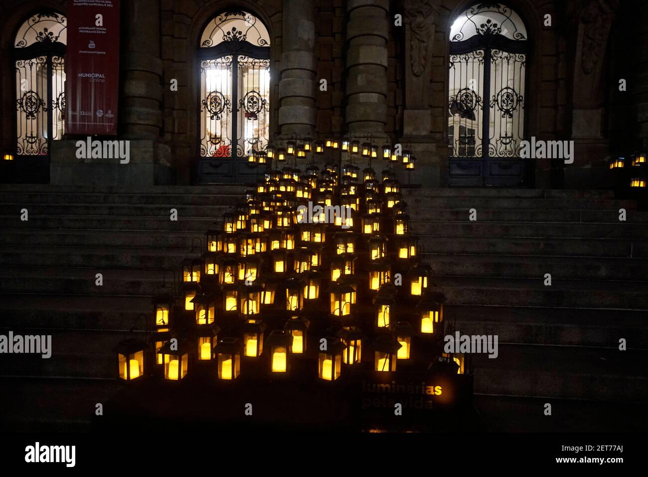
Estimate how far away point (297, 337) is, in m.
3.264
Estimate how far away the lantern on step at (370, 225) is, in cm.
552.0
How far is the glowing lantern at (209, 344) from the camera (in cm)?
331.4
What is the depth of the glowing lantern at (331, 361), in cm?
303.1
